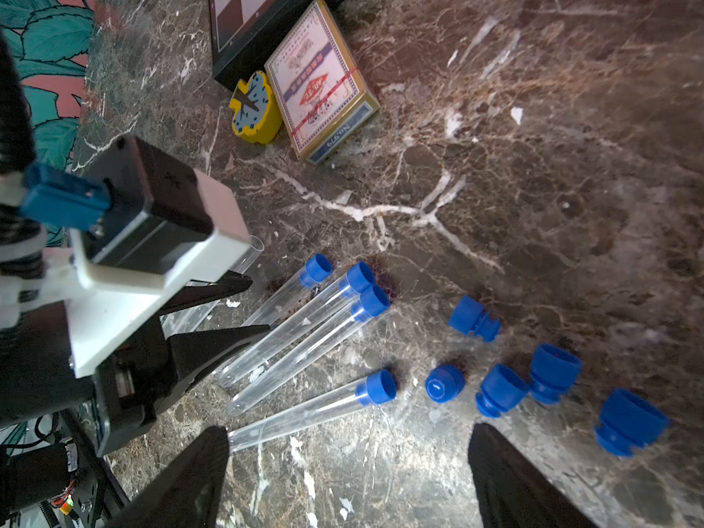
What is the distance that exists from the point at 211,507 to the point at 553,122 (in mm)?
191

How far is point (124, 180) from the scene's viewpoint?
0.096 metres

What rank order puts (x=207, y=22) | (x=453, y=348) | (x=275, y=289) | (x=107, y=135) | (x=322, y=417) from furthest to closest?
1. (x=107, y=135)
2. (x=207, y=22)
3. (x=275, y=289)
4. (x=322, y=417)
5. (x=453, y=348)

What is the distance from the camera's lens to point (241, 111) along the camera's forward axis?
0.807 feet

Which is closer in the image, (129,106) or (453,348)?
(453,348)

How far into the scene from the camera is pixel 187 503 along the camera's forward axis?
0.070 m

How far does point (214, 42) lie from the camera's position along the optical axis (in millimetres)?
252

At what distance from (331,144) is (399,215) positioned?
6.8 centimetres

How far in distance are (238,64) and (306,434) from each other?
271 millimetres

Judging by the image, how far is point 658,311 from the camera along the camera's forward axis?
115mm

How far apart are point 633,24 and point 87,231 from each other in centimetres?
22.5

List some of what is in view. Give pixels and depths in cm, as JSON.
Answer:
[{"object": "card box", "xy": [317, 86], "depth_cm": 19.6}, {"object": "test tubes", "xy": [303, 414], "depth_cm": 19.9}]

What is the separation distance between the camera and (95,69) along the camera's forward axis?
520 millimetres

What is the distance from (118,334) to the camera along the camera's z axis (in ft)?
0.396

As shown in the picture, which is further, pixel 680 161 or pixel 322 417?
pixel 322 417

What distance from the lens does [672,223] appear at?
0.116m

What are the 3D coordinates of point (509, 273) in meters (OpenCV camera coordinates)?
(0.075, 0.005, 0.143)

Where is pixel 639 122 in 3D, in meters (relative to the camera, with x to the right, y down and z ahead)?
(0.115, -0.053, 0.124)
